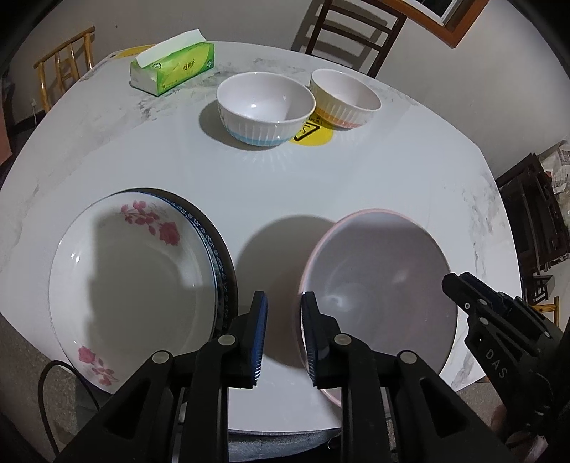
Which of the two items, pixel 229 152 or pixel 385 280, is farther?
pixel 229 152

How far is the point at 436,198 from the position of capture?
30.7 centimetres

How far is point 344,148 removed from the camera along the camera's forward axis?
11.33 inches

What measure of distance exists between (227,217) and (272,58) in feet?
1.347

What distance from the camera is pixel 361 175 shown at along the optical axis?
27.6 centimetres

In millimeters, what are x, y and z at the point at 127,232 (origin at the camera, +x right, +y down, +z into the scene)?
(-149, -9, 170)

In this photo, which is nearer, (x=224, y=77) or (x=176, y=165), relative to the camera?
(x=176, y=165)

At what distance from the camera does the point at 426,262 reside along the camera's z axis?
0.168 m

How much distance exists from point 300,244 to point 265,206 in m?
0.053

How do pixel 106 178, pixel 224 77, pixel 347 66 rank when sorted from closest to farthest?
pixel 106 178, pixel 224 77, pixel 347 66

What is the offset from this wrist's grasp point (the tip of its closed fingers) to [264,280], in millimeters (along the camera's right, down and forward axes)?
(-17, 1, 70)

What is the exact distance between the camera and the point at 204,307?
16.1 centimetres

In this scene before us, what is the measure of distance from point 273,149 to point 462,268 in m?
0.347

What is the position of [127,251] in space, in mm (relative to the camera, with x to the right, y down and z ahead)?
(-149, 9, 170)

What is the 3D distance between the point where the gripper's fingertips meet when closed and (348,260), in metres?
0.081

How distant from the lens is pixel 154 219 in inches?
6.61

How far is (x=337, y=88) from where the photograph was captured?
0.297 m

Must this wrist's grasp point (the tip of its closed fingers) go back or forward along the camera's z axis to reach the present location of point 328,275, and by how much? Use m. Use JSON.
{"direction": "forward", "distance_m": 0.055}

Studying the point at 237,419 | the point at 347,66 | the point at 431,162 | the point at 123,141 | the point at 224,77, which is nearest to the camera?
the point at 237,419

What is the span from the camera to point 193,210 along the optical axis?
0.593ft

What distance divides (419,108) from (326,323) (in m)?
0.654

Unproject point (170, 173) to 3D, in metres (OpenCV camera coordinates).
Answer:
(-0.129, -0.078, 0.216)

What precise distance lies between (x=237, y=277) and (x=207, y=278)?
0.040 metres

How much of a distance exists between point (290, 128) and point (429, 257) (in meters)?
0.187

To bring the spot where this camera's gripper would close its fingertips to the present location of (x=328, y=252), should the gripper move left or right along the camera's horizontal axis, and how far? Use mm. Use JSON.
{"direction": "right", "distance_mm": 36}

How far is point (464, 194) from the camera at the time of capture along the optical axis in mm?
347

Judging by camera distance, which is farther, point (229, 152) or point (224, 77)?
point (224, 77)
